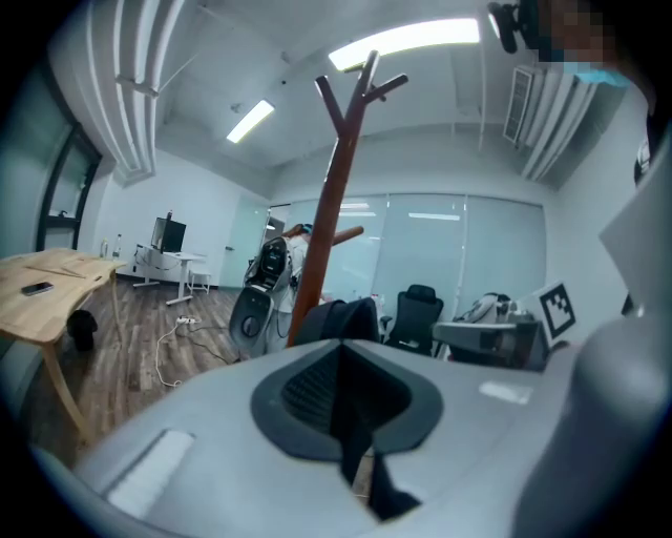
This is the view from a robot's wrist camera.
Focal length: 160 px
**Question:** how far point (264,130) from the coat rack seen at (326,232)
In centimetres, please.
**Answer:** 381.1 centimetres

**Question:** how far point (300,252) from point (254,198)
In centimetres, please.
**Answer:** 346.2 centimetres

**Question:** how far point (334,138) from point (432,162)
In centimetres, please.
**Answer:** 185.0 centimetres

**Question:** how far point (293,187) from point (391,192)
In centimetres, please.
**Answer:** 248.2 centimetres

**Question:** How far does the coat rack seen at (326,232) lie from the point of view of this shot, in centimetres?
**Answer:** 20.6 centimetres

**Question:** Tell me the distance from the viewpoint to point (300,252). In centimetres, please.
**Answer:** 132.1 centimetres

